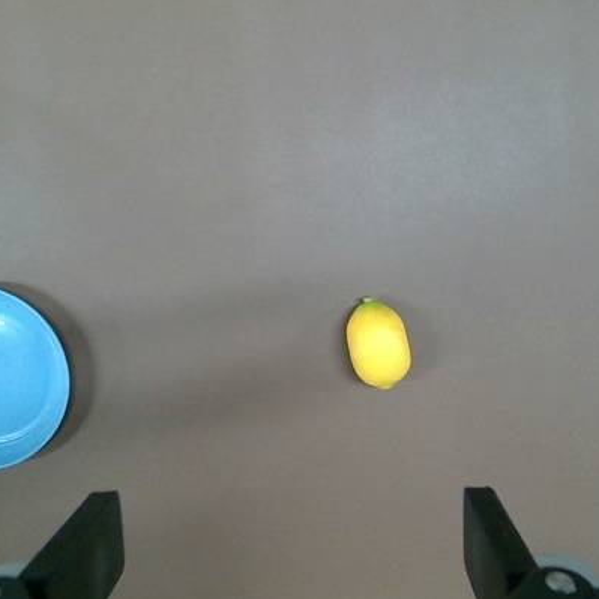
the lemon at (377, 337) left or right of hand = Right
